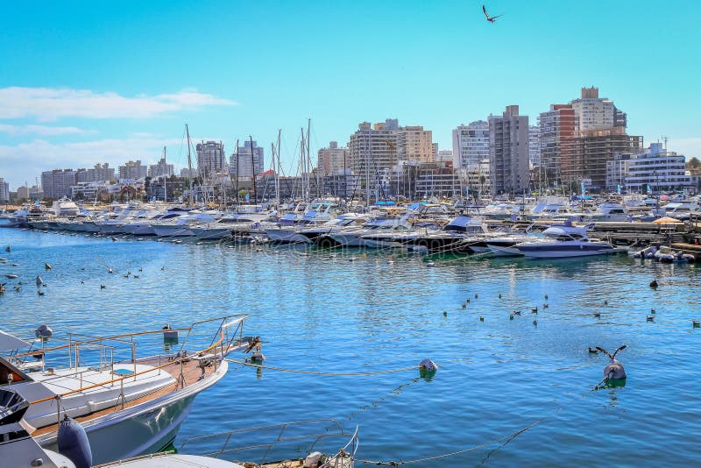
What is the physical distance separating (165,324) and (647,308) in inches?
1081

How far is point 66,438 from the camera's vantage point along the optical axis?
13297mm

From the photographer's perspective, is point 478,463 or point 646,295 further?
point 646,295

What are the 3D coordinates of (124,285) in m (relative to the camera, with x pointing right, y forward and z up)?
(-17.99, 54.47, -4.09)

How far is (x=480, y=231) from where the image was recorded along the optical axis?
76.6 m

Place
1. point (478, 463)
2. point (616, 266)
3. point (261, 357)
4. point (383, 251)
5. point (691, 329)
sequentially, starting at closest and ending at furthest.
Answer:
point (478, 463), point (261, 357), point (691, 329), point (616, 266), point (383, 251)

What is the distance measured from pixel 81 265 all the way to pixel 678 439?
205ft

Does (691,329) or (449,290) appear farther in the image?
(449,290)

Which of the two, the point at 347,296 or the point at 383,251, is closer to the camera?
the point at 347,296

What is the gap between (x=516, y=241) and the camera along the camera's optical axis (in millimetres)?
70312

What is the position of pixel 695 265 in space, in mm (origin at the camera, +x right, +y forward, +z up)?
(30210, 59844, -2802)

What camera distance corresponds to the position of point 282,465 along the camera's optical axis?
15.1 metres

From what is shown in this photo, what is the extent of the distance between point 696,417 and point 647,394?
241 centimetres

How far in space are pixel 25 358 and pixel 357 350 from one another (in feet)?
44.3

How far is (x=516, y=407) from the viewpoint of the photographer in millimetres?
22328

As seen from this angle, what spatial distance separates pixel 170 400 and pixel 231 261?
5445 centimetres

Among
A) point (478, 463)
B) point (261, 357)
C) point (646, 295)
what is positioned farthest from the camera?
point (646, 295)

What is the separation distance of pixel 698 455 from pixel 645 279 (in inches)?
1455

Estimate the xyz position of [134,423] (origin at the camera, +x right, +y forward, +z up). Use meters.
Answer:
(-5.34, 16.88, -4.69)

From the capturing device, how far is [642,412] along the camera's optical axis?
2189cm

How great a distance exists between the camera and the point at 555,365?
27297 mm

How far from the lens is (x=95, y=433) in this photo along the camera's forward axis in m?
16.0

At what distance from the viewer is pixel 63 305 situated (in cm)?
4472
